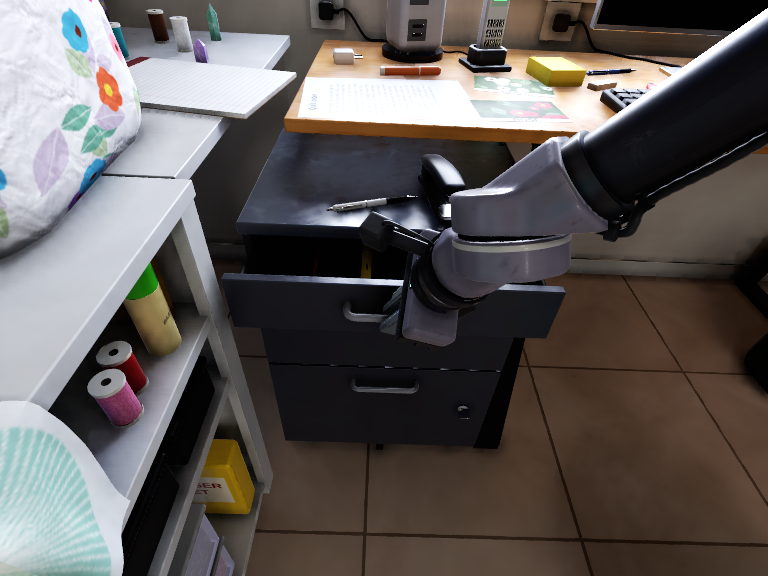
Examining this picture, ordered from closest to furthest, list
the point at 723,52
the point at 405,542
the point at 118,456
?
1. the point at 723,52
2. the point at 118,456
3. the point at 405,542

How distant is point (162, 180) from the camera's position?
45.4 centimetres

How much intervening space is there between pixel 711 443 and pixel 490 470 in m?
0.592

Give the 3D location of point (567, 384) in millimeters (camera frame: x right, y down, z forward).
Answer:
(522, 275, 1208)

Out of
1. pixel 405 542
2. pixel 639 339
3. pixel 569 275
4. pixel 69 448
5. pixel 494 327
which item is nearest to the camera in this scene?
pixel 69 448

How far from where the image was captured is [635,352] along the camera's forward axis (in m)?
1.309

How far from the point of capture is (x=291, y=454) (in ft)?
3.345

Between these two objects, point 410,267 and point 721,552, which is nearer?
point 410,267

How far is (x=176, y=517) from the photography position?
483 mm

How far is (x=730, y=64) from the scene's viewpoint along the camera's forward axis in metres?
0.189

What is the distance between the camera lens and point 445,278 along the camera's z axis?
1.114ft

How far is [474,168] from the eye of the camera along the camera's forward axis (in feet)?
2.437

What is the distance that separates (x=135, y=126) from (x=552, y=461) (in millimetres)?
1077

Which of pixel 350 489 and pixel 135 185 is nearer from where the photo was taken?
pixel 135 185

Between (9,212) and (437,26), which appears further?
(437,26)

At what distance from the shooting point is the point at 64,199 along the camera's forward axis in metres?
0.388

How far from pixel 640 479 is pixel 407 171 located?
0.914m

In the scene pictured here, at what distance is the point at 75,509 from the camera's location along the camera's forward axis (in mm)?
269

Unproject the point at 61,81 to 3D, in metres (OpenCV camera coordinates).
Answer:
(-0.297, -0.190, 0.390)

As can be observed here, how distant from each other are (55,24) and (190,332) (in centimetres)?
32.9

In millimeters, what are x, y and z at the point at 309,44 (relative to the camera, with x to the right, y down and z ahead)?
(-194, -634, 1105)

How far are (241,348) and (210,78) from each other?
0.778 m

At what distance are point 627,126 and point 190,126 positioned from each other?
1.746 ft
